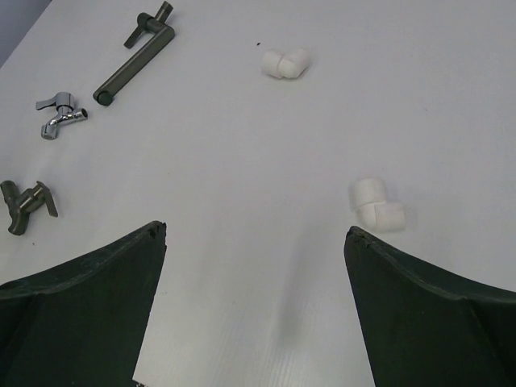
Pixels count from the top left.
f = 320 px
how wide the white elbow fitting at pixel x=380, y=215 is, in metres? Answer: 0.042 metres
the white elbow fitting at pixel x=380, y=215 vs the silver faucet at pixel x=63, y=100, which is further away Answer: The silver faucet
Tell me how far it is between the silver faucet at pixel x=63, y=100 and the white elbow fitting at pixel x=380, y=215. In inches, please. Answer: 21.8 inches
